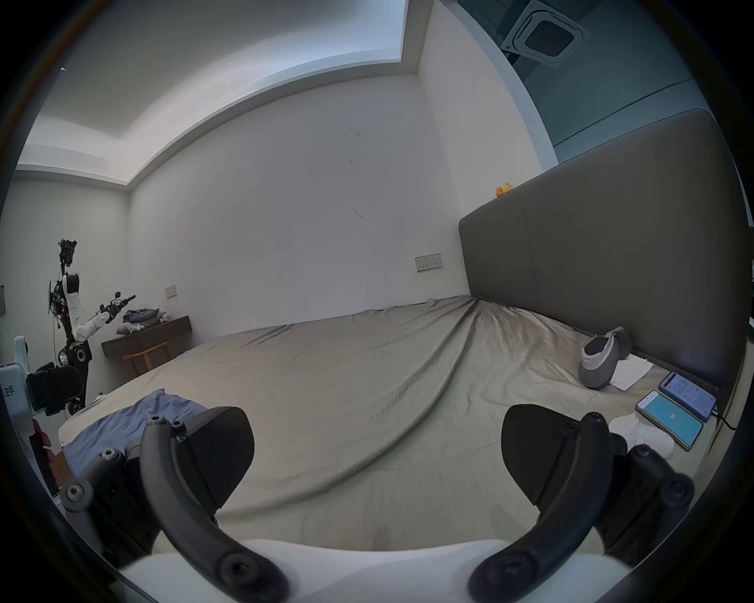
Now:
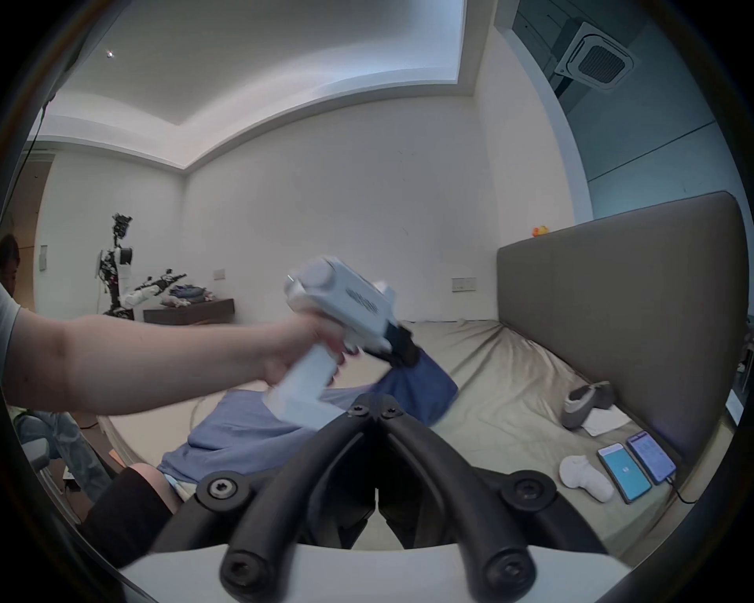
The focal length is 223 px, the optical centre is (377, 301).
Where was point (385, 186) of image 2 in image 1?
[333, 171]
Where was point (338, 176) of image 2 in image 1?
[283, 166]
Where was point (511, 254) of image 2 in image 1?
[476, 220]
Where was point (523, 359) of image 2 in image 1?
[512, 325]
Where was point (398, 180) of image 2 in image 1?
[346, 163]
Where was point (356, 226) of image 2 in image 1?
[306, 216]
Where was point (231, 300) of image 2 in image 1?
[186, 318]
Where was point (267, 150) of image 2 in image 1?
[209, 151]
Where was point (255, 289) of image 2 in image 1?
[209, 301]
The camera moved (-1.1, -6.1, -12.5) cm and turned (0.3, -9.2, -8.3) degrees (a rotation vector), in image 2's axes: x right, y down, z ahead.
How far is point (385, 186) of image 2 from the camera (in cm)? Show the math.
In image 1: (333, 171)
Lens distortion: too large to triangulate
Depth by eye: about 147.4 cm
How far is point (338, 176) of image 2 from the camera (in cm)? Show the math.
In image 1: (283, 166)
Lens distortion: too large to triangulate
Depth by eye: about 152.1 cm
